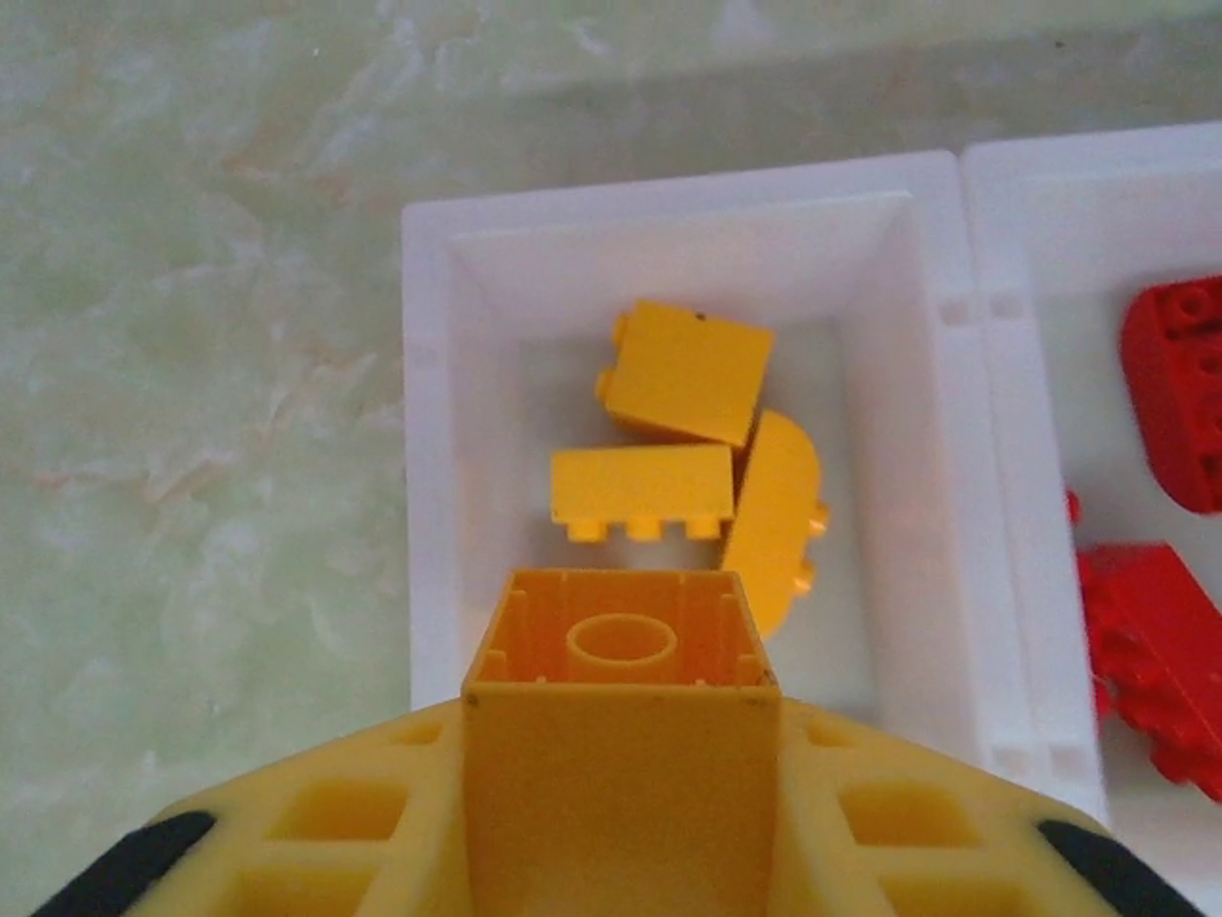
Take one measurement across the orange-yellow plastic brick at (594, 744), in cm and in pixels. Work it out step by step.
True size ≈ 3.0 cm
Endpoints: (464, 744), (778, 744)
Size in pixels = 778 - 464 = 314 px
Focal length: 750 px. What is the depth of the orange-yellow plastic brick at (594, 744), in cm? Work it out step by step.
Depth = focal length * true size / size in pixels = 750 * 3.0 / 314 = 7.2 cm
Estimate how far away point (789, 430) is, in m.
0.197
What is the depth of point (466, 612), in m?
0.160
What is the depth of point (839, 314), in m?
0.224
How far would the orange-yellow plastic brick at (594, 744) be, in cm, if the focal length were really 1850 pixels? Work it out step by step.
Depth = focal length * true size / size in pixels = 1850 * 3.0 / 314 = 17.7 cm
